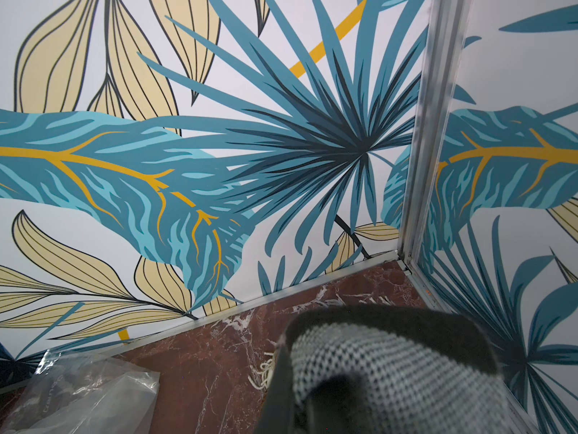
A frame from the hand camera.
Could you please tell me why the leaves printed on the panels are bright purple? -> The printed leaves aren't purple; they are mainly blue and tan, with some yellow details.
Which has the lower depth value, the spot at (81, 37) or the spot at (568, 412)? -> the spot at (81, 37)
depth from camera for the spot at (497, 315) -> 387 millimetres
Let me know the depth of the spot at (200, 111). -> 332 millimetres
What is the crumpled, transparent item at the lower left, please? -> A clear plastic bag
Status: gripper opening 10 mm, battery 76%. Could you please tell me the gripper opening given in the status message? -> The gripper opening is given as 10 mm.
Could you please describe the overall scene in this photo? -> The view looks into a corner where two panels printed with large blue and tan leaves meet above a dark reddish-brown, marble-patterned surface. Crumpled clear plastic lies at the lower left. A blurry object with a dark edge and a grey-and-white checked texture fills much of the lower right foreground.
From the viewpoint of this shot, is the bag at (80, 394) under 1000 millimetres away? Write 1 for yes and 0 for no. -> 1
